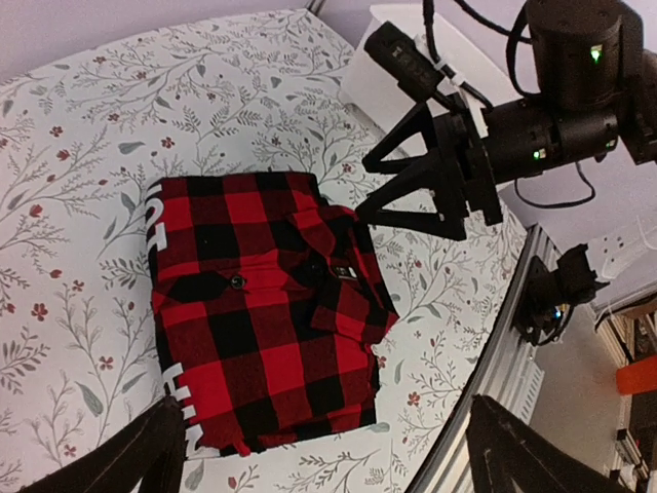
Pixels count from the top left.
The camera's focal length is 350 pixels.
From this vantage point, how far off is the white lettering seen at (186, 392)? Use a full sentence.
=> The white lettering seen at (186, 392) has a depth from the camera of 0.224 metres.
Am I right that the surface at (50, 230) is closer to the camera than the surface at (427, 451), or not?
=> Yep.
Is the surface at (168, 137) set back farther from the camera than the surface at (223, 98)?
=> Nope.
Depth reading at the surface at (44, 426)? Use a full sentence.
=> The distance between the lens and the surface at (44, 426) is 0.198 metres.
